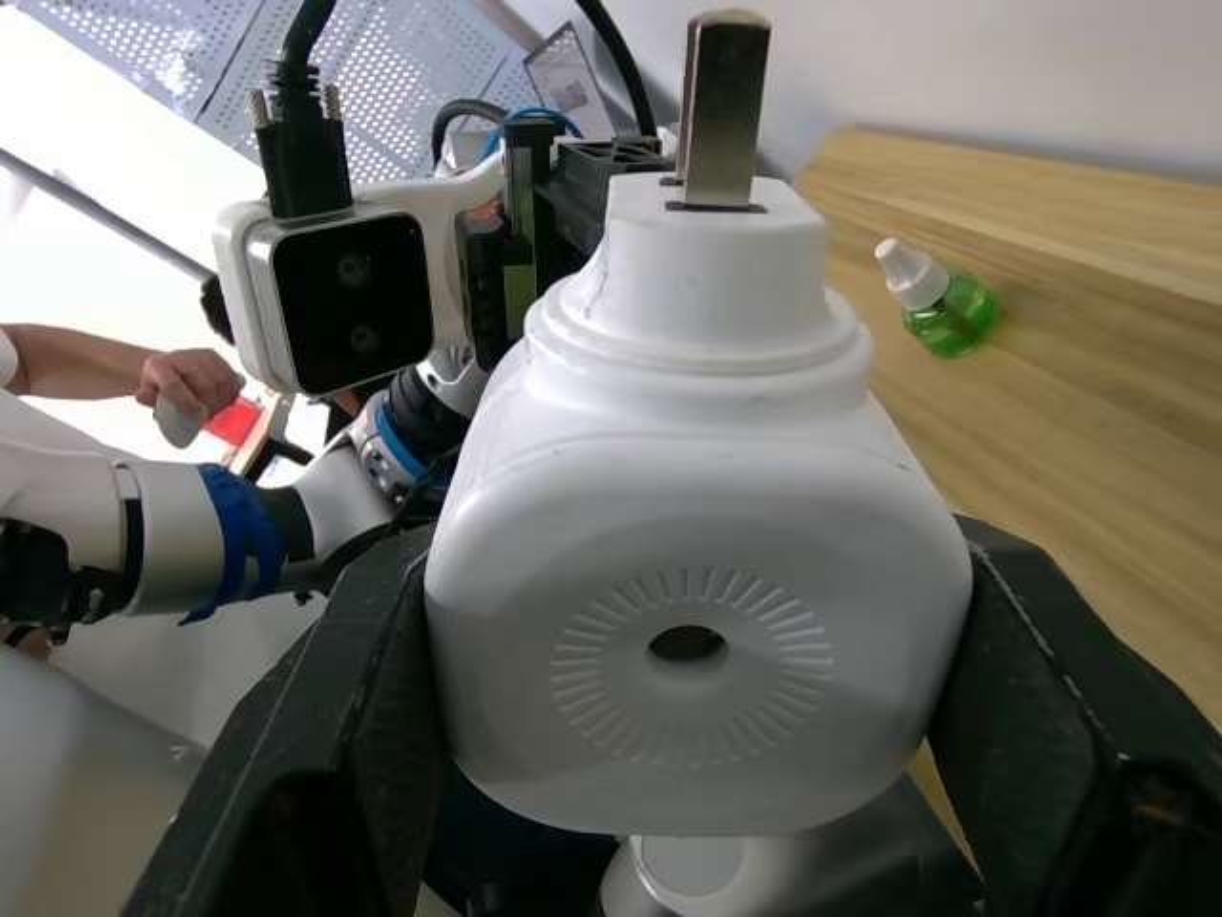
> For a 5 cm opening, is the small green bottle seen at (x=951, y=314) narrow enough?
Yes.
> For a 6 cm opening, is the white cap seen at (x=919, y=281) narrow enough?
Yes.
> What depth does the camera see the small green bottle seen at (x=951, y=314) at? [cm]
Approximately 41.5 cm.
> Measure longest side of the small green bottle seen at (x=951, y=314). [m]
Approximately 0.080 m.
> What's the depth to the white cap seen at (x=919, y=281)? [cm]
Approximately 40.9 cm.
